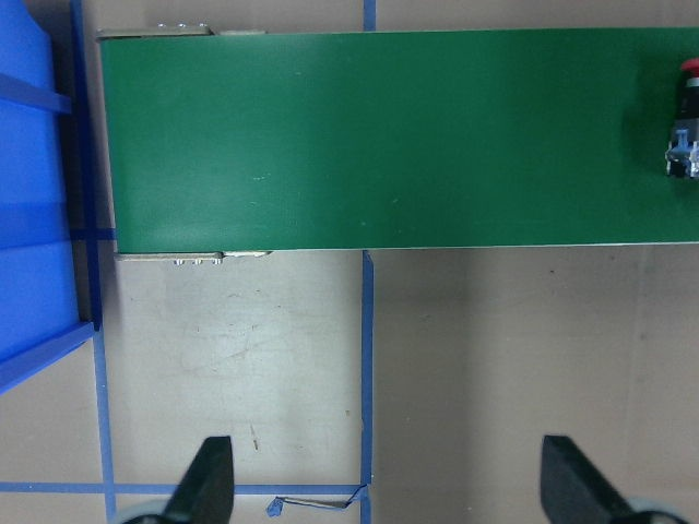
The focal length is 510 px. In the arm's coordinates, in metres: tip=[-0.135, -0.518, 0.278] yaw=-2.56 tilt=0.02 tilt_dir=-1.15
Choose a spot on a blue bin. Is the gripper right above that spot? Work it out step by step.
Blue bin: pixel (42, 328)
Going straight down, the gripper lands at: (368, 298)
Error right in the picture ≈ -0.253 m
Error up in the picture ≈ -0.008 m
Picture right, in the arm's axes = (cos(yaw), sin(yaw)) = (cos(-2.56), sin(-2.56)) = (-0.836, -0.549)
Picture up, in the arm's axes = (-sin(yaw), cos(yaw)) = (0.549, -0.836)
Move = error right × picture right + error up × picture up = -0.253 × (-0.836, -0.549) + (-0.008) × (0.549, -0.836) = (0.207, 0.146) m
New position = tip + move = (-0.135, -0.518) + (0.207, 0.146) = (0.072, -0.372) m
Length of the move = √(0.207² + 0.146²) = 0.253 m
Lined up (within 0.02 m)? 0.253 ≥ 0.02, so no
